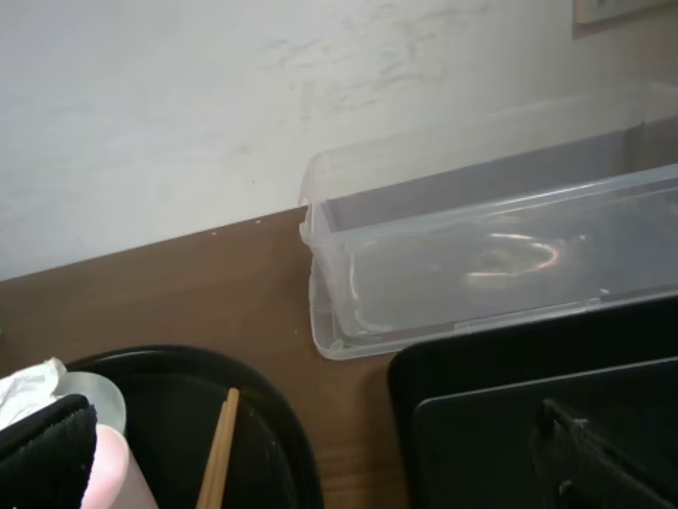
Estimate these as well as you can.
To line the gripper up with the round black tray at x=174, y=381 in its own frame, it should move 11.2 cm left and 18.0 cm down.
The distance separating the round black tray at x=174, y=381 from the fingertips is 30.8 cm.
